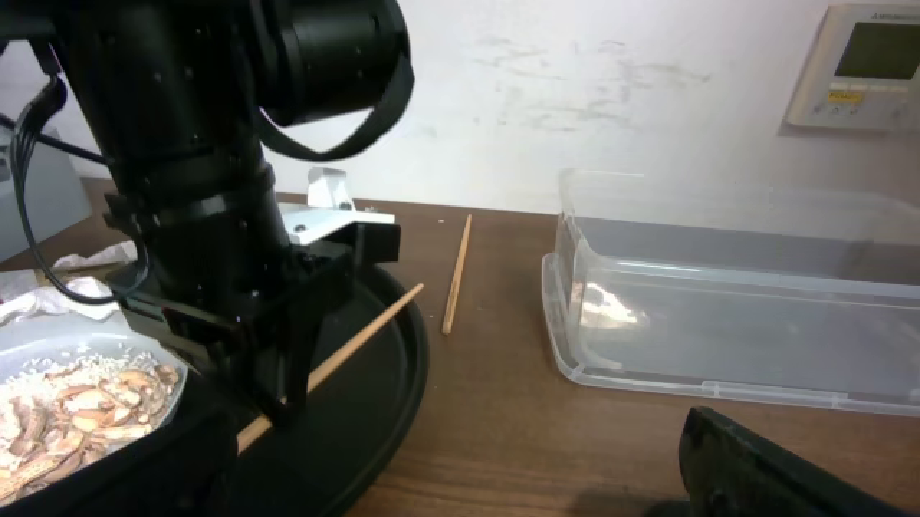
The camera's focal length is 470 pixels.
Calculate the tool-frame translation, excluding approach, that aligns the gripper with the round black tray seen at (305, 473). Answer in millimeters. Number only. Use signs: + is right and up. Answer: (-88, -156)
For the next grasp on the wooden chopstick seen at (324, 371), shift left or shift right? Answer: left
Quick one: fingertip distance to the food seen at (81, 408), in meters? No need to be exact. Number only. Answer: 0.31
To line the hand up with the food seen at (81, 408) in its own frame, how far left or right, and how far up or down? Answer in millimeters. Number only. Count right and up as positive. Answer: (-236, -136)
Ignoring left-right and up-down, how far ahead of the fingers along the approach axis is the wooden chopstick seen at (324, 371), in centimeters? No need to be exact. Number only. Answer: 19
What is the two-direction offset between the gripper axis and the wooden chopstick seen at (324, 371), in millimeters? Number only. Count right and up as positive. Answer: (-93, -136)
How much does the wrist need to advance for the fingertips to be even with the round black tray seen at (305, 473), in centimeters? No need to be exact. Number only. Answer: 12
